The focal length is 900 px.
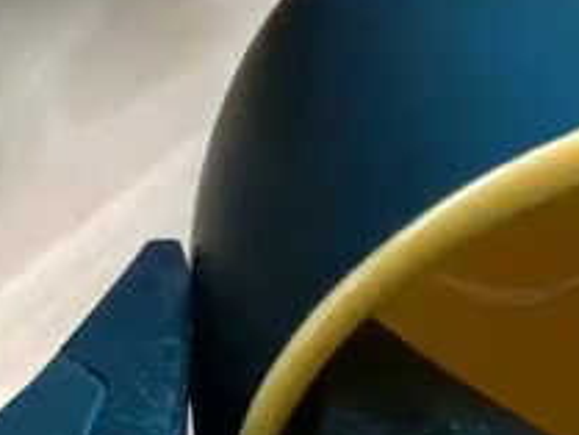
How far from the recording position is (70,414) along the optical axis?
0.211 feet

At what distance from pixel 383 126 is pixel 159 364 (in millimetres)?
27

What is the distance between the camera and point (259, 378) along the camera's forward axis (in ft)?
0.26

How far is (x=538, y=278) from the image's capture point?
149 mm

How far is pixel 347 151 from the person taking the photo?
0.08m

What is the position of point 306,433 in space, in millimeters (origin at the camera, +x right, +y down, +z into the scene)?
(1, 17, 76)

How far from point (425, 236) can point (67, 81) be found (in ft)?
0.62

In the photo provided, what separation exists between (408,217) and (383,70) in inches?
0.64

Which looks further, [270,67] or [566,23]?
[270,67]

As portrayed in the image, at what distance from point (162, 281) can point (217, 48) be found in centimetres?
16.4

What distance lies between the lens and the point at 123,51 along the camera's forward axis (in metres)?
0.24

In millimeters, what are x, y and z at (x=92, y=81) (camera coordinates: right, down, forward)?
(-55, -37, 242)

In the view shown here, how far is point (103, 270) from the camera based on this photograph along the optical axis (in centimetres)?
24.0

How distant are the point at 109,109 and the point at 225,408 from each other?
0.562 ft

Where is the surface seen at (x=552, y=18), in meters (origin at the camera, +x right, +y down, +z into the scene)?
(0.021, -0.016, 0.076)

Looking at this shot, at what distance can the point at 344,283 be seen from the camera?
0.242ft

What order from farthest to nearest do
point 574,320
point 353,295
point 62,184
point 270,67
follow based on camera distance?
point 62,184 → point 574,320 → point 270,67 → point 353,295

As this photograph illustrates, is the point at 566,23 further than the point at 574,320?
No

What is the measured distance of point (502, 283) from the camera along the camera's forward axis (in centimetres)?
15.0

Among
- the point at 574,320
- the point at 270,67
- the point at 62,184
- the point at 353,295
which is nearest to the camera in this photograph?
the point at 353,295

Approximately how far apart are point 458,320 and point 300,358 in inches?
3.10

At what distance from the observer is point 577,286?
15.0 cm

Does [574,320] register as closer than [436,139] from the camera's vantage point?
No
